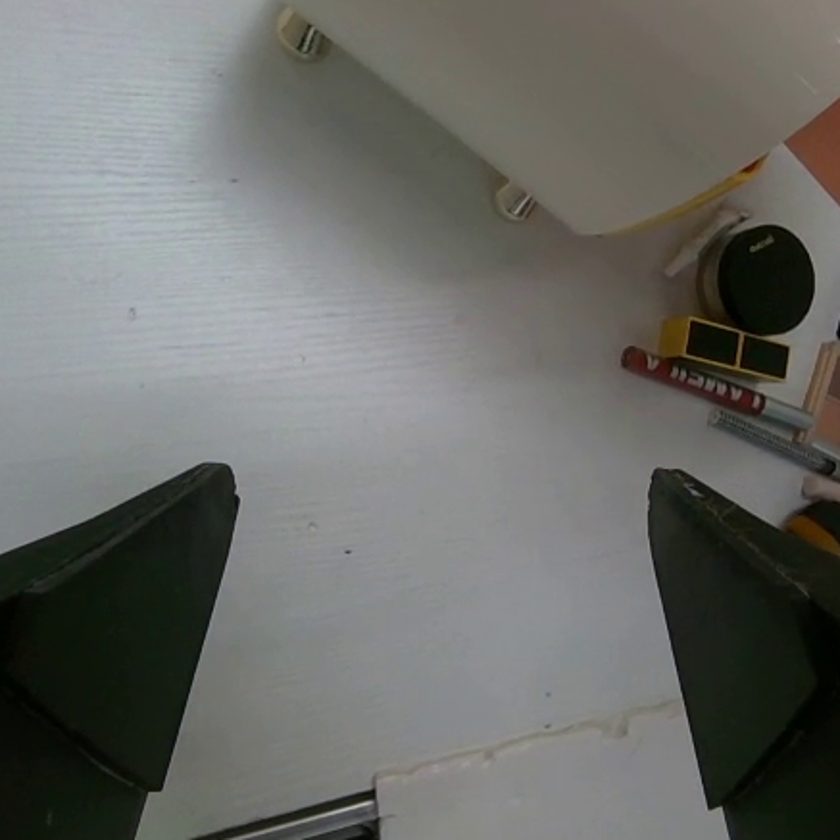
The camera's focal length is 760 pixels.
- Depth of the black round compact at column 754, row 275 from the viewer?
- It's 415 millimetres away.
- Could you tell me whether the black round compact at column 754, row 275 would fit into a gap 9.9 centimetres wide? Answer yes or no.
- yes
